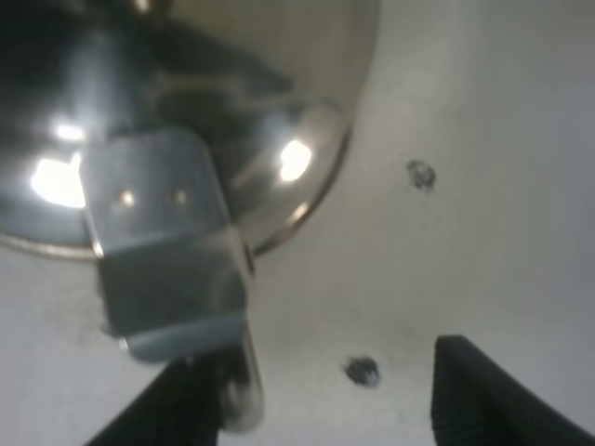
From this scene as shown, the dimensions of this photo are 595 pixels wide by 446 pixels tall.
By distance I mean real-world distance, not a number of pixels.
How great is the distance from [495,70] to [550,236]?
0.181ft

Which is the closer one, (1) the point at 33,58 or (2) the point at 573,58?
(1) the point at 33,58

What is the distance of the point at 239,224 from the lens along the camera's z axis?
166 mm

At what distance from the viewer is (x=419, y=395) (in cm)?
17.5

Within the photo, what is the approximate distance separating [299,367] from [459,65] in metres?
0.105

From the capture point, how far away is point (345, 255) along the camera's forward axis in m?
0.173

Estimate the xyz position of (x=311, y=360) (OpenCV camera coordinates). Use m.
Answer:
(0.003, 0.041, 0.172)

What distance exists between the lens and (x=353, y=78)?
173mm

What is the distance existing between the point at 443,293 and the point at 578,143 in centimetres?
6.5

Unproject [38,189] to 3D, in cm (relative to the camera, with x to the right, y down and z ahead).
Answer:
(-7.4, -1.0, 16.1)

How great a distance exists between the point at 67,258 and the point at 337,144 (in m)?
0.085

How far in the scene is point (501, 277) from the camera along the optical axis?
0.587 feet

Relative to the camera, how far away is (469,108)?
0.583 feet

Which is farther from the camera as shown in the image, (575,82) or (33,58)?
(575,82)

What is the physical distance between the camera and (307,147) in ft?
0.552

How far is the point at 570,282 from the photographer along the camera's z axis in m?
0.182

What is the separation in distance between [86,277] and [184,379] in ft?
0.243

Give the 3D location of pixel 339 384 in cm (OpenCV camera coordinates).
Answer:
(1.2, 4.8, 17.3)

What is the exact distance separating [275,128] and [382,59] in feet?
0.131

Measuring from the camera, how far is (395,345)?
0.175 meters
